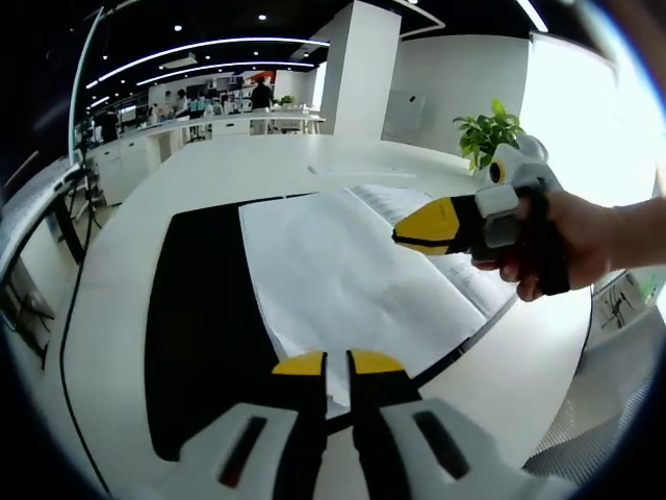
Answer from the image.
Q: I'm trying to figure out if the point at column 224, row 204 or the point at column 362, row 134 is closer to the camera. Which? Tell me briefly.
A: The point at column 224, row 204 is closer.
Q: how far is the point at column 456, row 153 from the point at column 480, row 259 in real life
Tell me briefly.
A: It comes to 288.9 cm.
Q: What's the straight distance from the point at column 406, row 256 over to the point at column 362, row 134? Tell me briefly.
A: About 300.9 cm.
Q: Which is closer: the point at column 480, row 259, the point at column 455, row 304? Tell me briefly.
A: The point at column 480, row 259 is nearer the lens.
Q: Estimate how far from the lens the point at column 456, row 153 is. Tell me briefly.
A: 233.3 cm or so.
